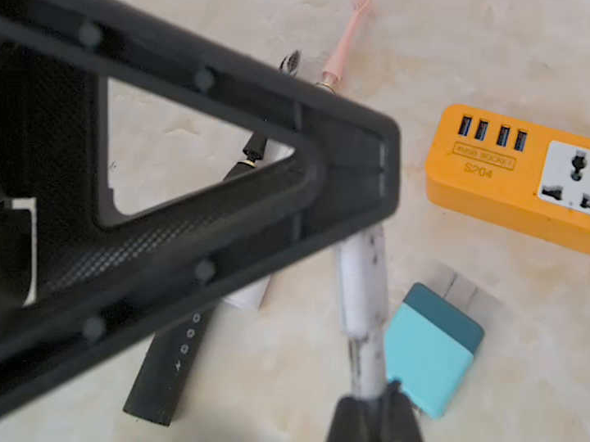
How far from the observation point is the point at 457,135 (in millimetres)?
295

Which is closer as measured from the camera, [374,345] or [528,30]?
[374,345]

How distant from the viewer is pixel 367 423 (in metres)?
0.093

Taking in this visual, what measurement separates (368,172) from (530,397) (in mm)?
223

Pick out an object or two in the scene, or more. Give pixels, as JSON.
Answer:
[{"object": "white cable plug", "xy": [362, 297]}]

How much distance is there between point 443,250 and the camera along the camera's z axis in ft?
1.001

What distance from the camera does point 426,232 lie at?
31.1 cm

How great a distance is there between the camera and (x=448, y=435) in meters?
0.276

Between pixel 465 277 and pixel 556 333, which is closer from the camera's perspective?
pixel 556 333

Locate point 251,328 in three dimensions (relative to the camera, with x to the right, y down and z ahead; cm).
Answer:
(-2.1, 5.2, 31.9)

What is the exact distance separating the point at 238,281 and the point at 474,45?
311mm

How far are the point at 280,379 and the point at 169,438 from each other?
0.061m

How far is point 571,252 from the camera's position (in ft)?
0.939

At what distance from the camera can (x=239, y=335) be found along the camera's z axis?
319mm

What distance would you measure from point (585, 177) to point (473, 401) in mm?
120

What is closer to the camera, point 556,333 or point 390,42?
point 556,333

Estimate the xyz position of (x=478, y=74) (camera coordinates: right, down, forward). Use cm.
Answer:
(12.0, -9.0, 33.7)

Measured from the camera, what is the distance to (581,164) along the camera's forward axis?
27.2 centimetres
